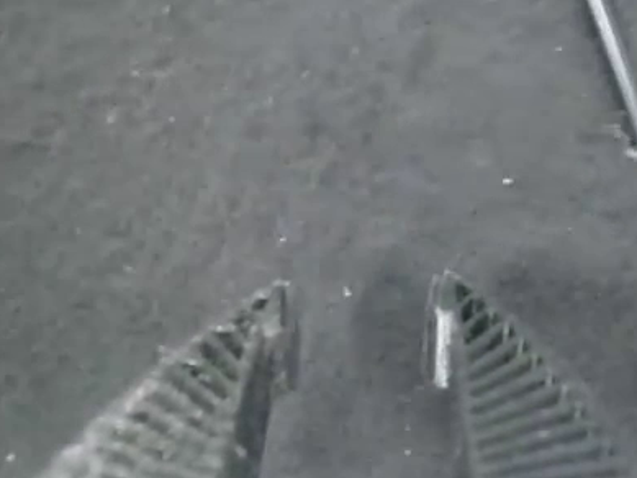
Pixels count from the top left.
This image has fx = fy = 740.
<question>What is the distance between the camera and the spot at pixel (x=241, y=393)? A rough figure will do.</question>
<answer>That's 10 centimetres.</answer>
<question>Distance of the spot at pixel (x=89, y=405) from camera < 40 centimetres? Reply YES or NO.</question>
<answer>YES</answer>
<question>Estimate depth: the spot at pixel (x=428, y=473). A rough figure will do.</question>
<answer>15 centimetres.</answer>
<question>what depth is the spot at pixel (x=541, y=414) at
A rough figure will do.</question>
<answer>Roughly 10 centimetres from the viewpoint.</answer>
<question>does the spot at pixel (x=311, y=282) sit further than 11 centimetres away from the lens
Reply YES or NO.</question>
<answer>YES</answer>
